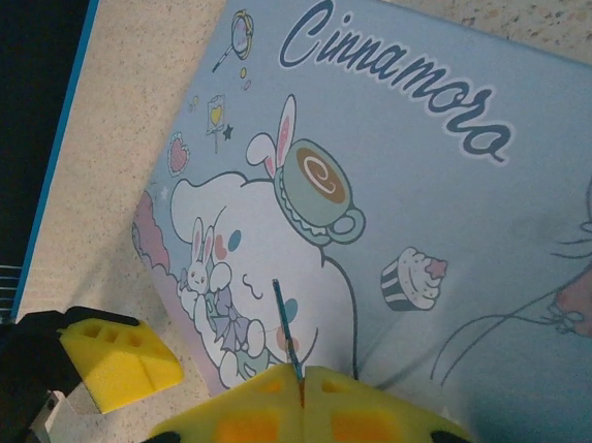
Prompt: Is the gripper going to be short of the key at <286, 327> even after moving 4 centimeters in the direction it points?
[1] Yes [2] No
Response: [2]

